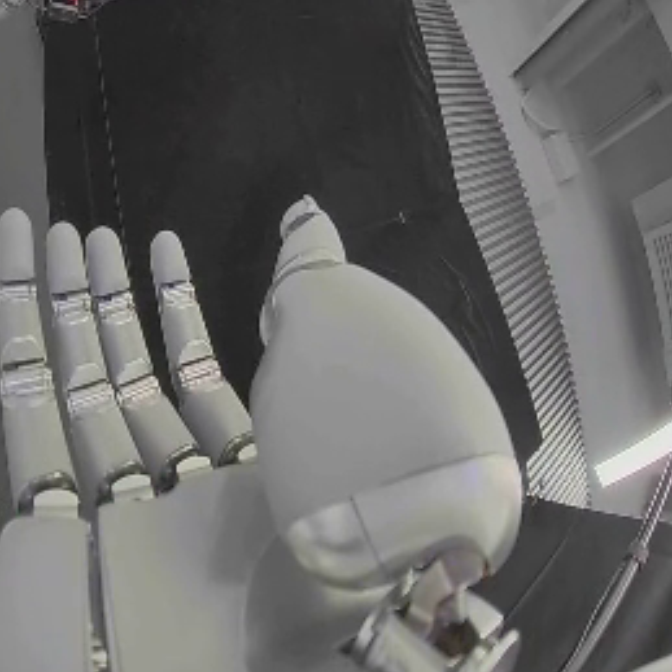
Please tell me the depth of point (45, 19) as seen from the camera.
Approx. 39.3 centimeters

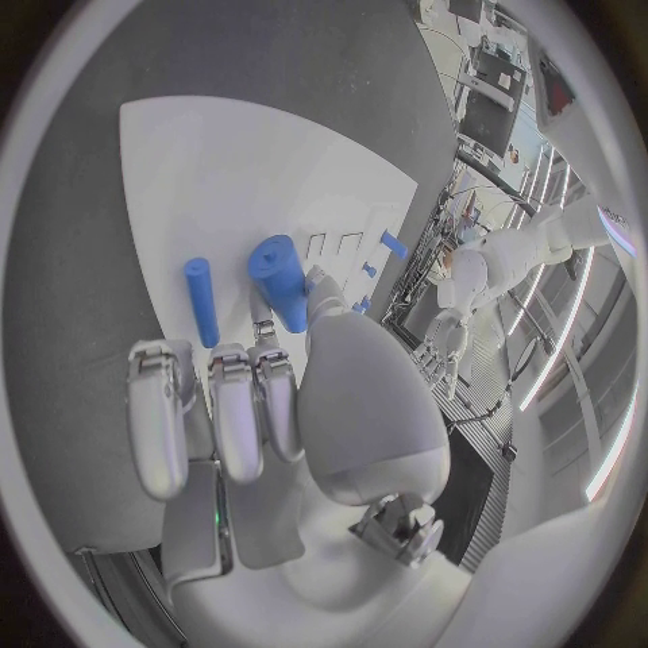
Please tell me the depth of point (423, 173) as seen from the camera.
Approx. 28.2 centimeters

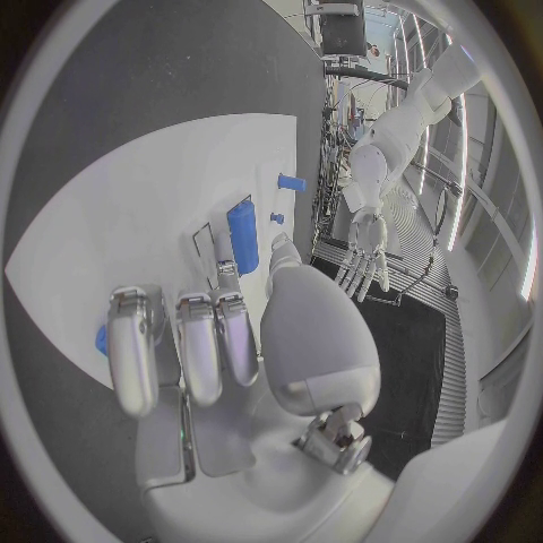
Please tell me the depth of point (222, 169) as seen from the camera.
Approx. 13.2 centimeters

